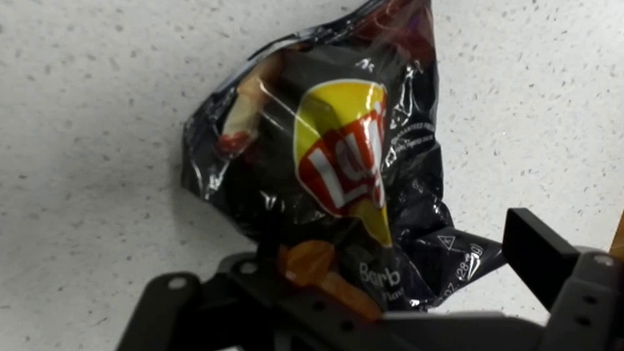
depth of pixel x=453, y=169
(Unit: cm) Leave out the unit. 22.0
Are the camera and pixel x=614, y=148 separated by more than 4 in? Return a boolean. true
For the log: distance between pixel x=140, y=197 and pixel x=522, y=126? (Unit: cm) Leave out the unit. 19.7
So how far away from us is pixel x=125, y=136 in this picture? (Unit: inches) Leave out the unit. 6.8
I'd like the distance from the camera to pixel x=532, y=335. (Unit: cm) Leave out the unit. 8.8
